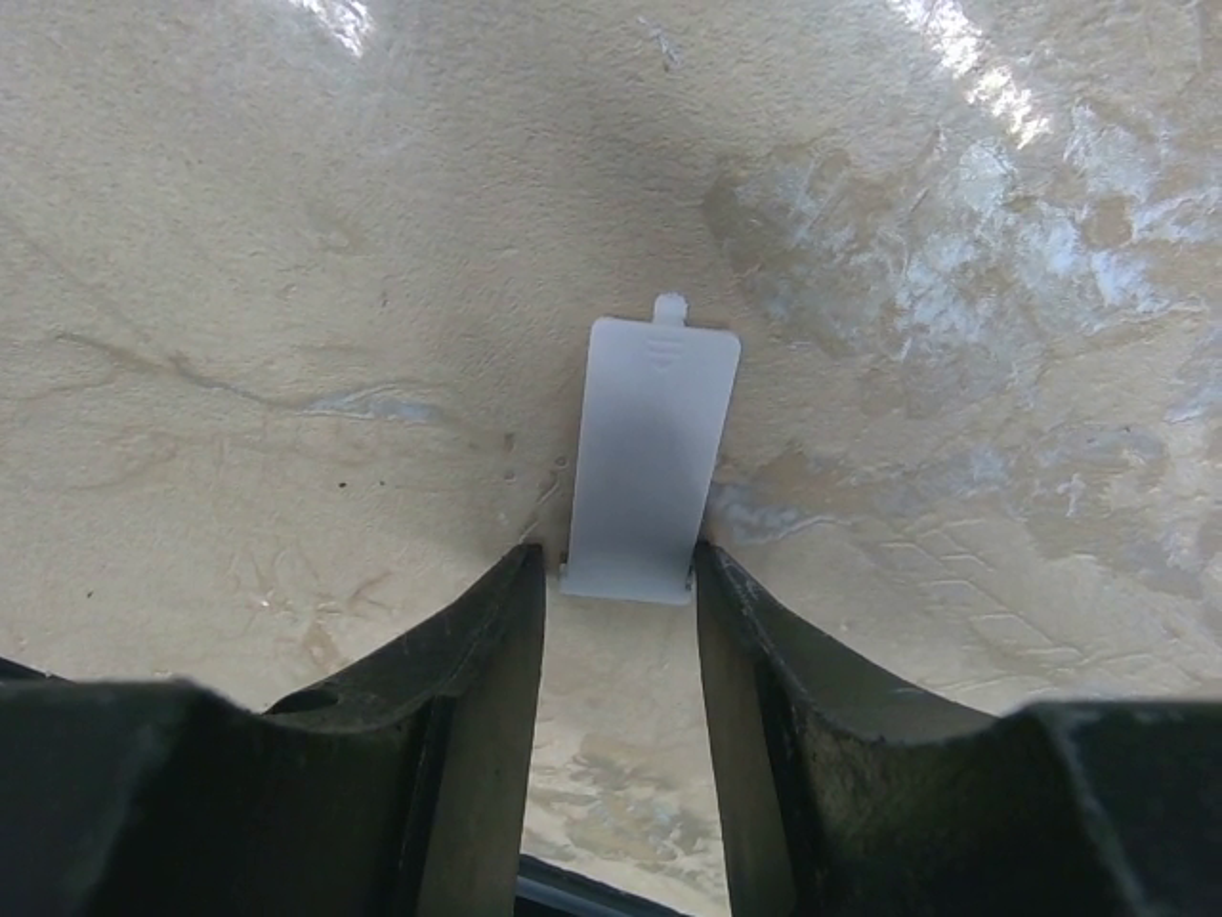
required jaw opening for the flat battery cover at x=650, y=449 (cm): 2.5
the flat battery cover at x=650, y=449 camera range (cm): 13.4
